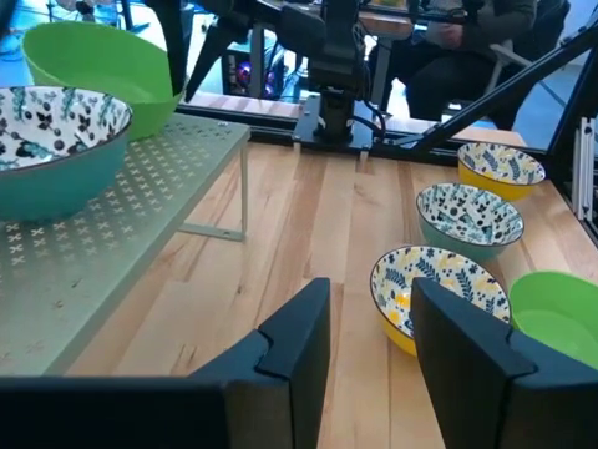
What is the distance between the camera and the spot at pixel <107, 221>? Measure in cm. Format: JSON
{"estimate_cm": 26.3}
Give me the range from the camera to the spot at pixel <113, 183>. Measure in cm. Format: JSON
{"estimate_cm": 29.7}
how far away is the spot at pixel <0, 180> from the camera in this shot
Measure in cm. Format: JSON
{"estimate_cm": 20.8}
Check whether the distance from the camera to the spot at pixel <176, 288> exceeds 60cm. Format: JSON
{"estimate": false}
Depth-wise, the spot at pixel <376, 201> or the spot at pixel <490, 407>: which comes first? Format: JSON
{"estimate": "spot at pixel <490, 407>"}
